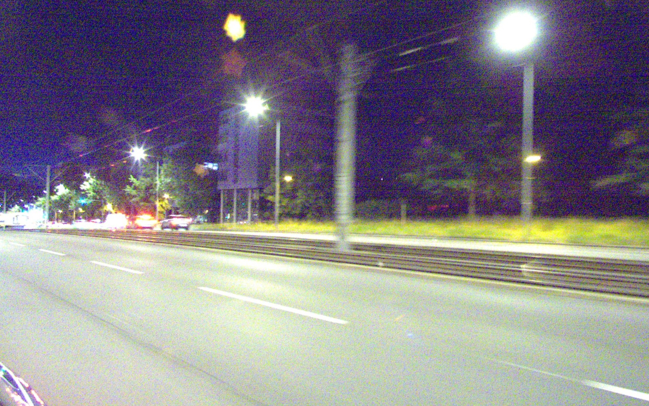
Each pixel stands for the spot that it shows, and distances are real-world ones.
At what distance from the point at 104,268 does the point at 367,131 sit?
70.9 metres

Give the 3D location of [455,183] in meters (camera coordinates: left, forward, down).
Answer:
(-10.21, 29.39, -1.45)

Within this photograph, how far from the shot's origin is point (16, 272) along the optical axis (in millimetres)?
9251

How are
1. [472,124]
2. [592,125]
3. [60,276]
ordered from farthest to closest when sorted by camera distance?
[592,125], [472,124], [60,276]

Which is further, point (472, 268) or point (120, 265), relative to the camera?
point (120, 265)

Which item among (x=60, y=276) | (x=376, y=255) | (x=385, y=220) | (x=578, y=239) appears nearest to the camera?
(x=60, y=276)

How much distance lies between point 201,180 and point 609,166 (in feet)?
164

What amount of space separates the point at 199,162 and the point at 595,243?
1775 inches

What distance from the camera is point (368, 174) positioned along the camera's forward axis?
77478 mm

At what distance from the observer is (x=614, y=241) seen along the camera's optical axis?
1945cm

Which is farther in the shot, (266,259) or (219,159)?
(219,159)

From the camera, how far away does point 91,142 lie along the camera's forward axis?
25.9 metres

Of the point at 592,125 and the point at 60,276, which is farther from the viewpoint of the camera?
the point at 592,125

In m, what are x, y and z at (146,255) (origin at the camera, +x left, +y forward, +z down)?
(5.80, 12.26, 1.66)

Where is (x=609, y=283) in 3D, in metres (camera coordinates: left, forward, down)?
(-5.72, 7.62, 1.57)

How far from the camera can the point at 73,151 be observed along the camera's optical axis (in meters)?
29.5

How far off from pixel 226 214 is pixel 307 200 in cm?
3032

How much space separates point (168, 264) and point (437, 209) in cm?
4014

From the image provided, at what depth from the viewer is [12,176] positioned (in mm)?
39485

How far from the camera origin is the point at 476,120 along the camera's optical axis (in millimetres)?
29278

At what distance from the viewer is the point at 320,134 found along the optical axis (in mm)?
68733

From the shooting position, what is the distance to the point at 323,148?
227 ft

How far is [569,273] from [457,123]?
2775 centimetres
